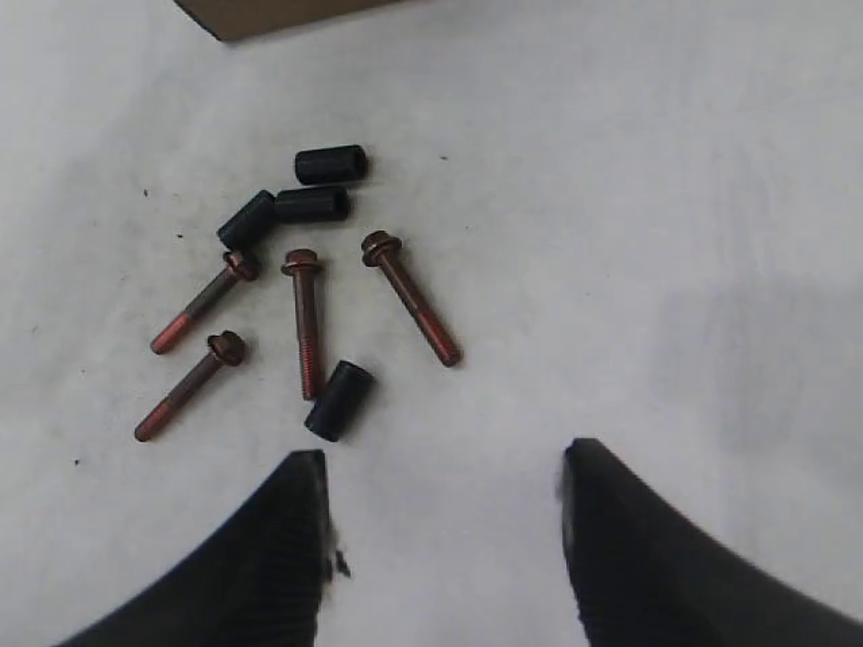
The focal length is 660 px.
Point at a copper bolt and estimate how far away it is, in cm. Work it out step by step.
Position in the image: (301, 266)
Edge pixels: (302, 250), (302, 395)
Span in the image = 395 − 250 = 145 px
Real span ≈ 7.0 cm
Distance from the camera = focal length × real span / span in the image = 660 × 7.0 / 145 = 31.9 cm
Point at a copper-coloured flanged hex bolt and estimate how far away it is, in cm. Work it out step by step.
Position in the image: (225, 347)
Edge pixels: (141, 422), (239, 338)
Span in the image = √((239 − 141)² + (422 − 338)²) = 129 px
Real span ≈ 6.7 cm
Distance from the camera = focal length × real span / span in the image = 660 × 6.7 / 129 = 34.3 cm
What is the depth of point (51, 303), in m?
0.389
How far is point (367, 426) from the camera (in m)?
0.300
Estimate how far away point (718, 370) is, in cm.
25.6
